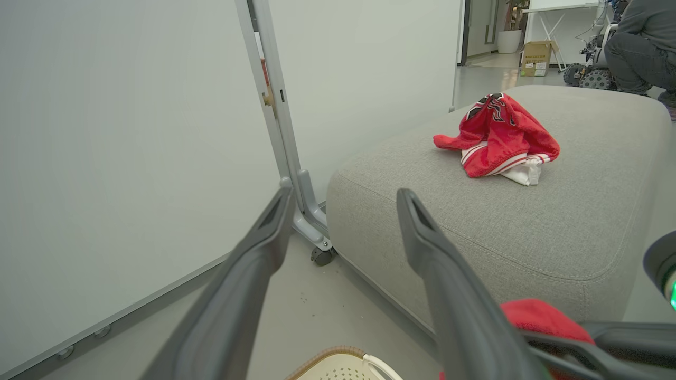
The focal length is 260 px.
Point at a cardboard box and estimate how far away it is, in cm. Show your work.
Position in the image: (538, 49)
Edge pixels: (537, 76), (541, 40)
Size in pixels = √((541 - 537)² + (76 - 40)²) = 36 px
Real size ≈ 35.3 cm
Distance from the camera = focal length × real size / size in pixels = 260 × 35.3 / 36 = 254.9 cm
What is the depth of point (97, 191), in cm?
53.1
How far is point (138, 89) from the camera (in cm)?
52.8
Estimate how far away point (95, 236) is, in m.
0.55
